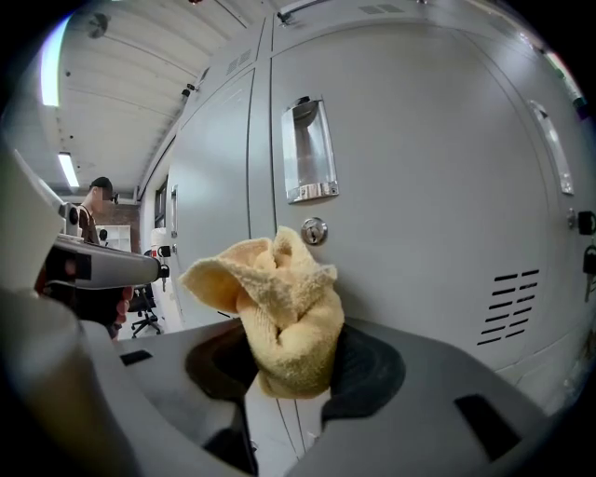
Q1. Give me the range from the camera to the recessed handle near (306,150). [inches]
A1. 4.0 inches

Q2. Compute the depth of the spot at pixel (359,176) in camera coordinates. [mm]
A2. 87 millimetres

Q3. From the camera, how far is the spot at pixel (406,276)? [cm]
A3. 7.7 centimetres

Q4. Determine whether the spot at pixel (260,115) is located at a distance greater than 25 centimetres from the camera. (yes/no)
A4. No

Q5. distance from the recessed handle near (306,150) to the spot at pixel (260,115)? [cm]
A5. 8.6 centimetres

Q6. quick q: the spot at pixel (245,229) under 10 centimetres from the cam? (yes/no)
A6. No

